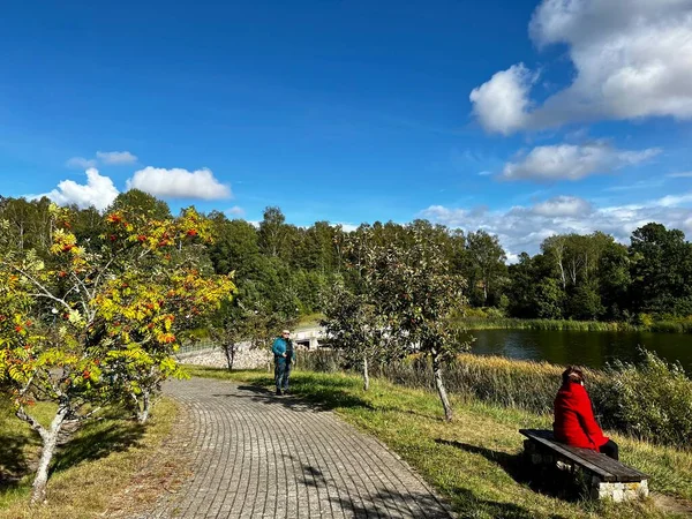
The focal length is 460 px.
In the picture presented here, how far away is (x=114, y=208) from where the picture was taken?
807 centimetres

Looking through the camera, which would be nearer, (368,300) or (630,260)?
(368,300)

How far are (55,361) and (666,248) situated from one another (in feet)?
232

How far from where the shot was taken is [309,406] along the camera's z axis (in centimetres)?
1282

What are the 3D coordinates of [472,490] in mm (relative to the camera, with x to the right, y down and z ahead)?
(1792, 3282, 6535)

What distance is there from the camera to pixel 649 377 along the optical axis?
13969mm

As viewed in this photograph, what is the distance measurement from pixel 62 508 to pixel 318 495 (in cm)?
340

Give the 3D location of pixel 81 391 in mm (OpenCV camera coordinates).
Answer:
(-3748, 1870, 6520)

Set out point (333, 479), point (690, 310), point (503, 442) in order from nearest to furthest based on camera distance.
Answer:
1. point (333, 479)
2. point (503, 442)
3. point (690, 310)

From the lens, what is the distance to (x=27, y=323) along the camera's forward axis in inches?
254

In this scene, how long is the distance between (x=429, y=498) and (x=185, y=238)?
5.78 m

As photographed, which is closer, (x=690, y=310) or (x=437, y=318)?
(x=437, y=318)

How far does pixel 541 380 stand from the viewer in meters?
18.3

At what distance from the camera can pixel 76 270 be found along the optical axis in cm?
725

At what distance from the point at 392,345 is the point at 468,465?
3.67m

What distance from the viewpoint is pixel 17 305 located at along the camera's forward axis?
6.41 m

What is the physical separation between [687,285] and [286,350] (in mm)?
60590

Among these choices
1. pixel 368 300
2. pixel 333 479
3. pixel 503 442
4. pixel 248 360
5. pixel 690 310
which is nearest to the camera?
pixel 333 479

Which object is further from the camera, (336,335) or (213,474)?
(336,335)

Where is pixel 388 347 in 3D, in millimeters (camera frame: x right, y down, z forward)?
(1011, 2120, 11062)

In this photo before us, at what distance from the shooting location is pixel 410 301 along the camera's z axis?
10.5 metres

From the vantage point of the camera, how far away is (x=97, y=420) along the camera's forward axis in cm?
1218

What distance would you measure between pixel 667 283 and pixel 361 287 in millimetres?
58601
